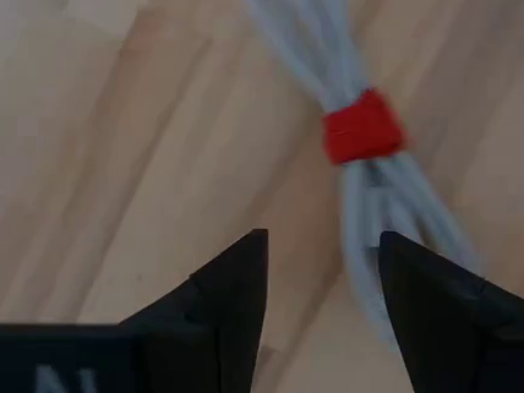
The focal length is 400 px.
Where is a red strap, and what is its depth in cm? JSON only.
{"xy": [363, 132], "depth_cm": 11.1}
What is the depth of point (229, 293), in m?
0.069
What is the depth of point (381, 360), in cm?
12.7
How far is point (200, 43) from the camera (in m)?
0.125
